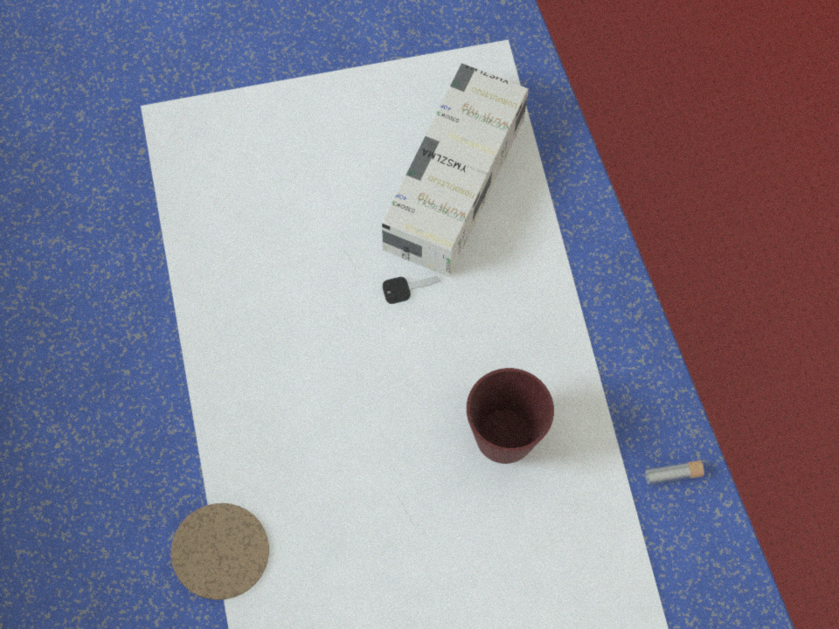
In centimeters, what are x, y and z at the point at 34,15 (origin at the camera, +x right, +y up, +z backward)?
(-38.6, 30.0, -156.6)

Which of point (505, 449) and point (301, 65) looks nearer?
point (505, 449)

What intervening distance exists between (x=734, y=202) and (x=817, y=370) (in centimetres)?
28.0

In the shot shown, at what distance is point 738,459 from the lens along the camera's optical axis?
2145 mm

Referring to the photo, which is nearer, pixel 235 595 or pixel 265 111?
pixel 235 595

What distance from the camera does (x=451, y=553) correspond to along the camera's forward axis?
1365 millimetres

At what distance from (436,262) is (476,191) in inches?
2.98

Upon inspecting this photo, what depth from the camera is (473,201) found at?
1424mm

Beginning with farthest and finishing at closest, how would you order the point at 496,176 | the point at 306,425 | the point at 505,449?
the point at 496,176, the point at 306,425, the point at 505,449

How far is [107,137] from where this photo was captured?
1.516 metres

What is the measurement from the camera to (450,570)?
4.462 feet

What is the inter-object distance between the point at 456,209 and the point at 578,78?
1.002m

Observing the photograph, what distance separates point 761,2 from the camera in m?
2.419

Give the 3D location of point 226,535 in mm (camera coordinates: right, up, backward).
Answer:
(-169, -193, -1365)

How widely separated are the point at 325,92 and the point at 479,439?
1.346 feet

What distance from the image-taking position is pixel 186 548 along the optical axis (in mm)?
1361

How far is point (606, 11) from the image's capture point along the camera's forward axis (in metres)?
2.410
